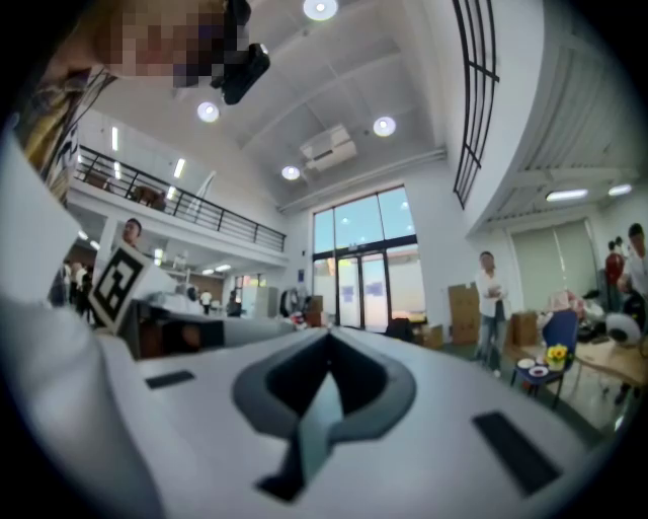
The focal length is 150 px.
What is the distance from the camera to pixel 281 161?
485.2 centimetres

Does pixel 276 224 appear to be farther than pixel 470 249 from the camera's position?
Yes

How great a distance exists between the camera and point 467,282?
8.604 feet

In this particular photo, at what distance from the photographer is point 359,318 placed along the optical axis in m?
3.902

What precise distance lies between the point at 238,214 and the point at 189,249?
6.467ft

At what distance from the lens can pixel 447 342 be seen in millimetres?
2470

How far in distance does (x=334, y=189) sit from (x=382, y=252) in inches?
98.19

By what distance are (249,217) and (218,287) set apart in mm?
5308

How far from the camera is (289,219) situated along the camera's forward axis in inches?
235.11

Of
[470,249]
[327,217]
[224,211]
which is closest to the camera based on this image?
[470,249]

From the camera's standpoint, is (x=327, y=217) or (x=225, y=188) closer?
(x=225, y=188)

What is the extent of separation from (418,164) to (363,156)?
1.821 meters

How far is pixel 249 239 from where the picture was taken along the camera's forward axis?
450.4cm

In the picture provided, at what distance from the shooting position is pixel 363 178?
4.243 metres

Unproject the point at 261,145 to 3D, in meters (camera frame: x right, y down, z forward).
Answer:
(-2.194, -3.559, 4.165)

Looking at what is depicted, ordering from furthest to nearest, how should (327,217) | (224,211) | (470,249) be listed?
(327,217)
(224,211)
(470,249)

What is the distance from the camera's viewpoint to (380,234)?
4213mm

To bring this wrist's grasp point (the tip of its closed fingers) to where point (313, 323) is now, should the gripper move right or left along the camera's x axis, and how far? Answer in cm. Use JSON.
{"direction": "left", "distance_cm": 41.2}

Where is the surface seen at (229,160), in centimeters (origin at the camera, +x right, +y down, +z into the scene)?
(-323.8, -304.0, 401.2)

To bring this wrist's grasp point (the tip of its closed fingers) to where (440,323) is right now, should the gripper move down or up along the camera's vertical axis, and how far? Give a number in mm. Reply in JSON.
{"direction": "down", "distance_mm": 1486}

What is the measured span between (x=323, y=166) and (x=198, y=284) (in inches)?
315.87

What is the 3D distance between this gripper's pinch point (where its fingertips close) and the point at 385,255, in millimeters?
4177

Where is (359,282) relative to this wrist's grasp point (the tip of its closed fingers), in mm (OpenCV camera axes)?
(887, 745, 4069)

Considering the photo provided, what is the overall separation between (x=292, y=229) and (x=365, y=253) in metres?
2.988

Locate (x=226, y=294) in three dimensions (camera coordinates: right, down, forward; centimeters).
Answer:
(-553.6, 220.6, 722.5)

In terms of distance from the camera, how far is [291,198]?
5.968m
